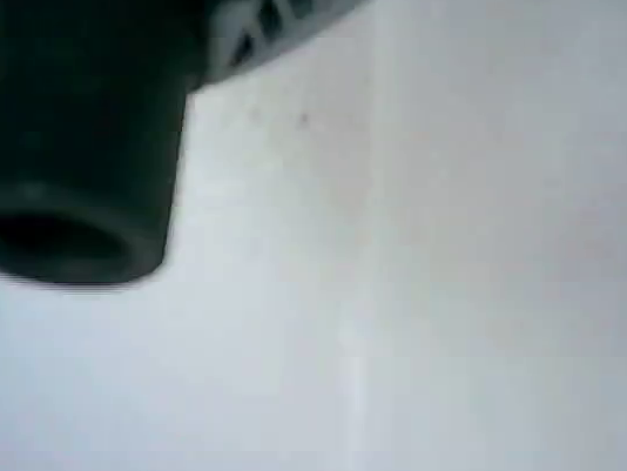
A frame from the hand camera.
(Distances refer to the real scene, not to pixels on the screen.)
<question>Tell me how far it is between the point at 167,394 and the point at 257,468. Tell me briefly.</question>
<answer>About 0.050 m apart.</answer>
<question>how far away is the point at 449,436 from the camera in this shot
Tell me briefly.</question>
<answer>Close to 0.216 m.</answer>
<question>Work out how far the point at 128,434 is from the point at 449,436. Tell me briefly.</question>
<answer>Close to 0.134 m.</answer>
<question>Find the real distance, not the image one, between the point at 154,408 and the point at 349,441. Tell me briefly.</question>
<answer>approx 0.084 m</answer>
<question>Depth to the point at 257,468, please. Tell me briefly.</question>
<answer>I'd say 0.217 m.</answer>
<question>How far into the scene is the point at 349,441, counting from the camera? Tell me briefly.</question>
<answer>The camera is 0.219 m from the point at 349,441.</answer>
